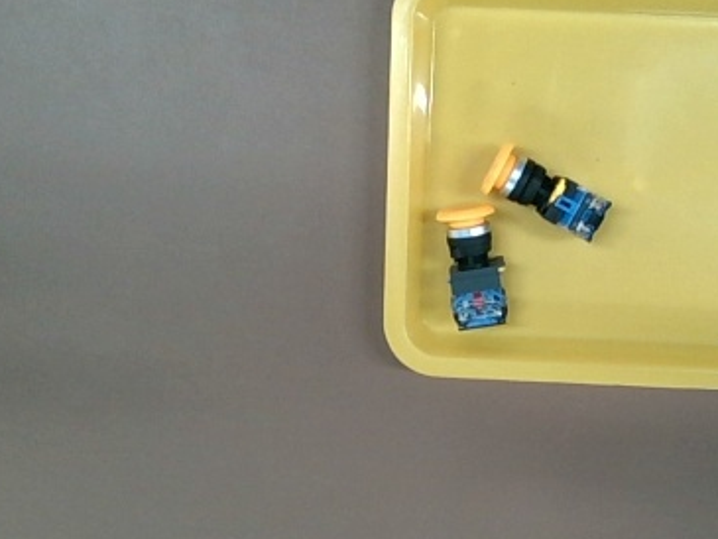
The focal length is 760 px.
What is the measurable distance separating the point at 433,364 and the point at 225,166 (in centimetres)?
19.5

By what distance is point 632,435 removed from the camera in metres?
0.520

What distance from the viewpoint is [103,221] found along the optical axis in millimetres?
552

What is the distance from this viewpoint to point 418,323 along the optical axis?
519mm

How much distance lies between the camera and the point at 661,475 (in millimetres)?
521

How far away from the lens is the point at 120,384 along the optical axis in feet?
1.865

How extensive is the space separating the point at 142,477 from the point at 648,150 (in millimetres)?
430

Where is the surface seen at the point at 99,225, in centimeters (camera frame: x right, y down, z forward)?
(-17.8, -3.0, 55.3)

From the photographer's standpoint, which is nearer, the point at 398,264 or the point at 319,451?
the point at 398,264

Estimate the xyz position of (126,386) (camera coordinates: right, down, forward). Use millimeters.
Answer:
(-166, 85, 568)

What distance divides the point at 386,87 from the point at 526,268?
15.3cm

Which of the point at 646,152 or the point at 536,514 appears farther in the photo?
the point at 536,514

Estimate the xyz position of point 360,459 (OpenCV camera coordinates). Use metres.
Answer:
(0.002, 0.138, 0.552)

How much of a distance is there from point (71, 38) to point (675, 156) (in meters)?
0.409

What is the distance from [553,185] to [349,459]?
0.800 ft

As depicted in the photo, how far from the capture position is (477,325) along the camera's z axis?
0.495 meters

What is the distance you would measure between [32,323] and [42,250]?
0.176ft

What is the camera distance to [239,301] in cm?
54.7

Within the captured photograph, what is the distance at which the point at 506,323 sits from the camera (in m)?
0.521

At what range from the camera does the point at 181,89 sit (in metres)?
0.531

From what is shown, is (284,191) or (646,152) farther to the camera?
(284,191)
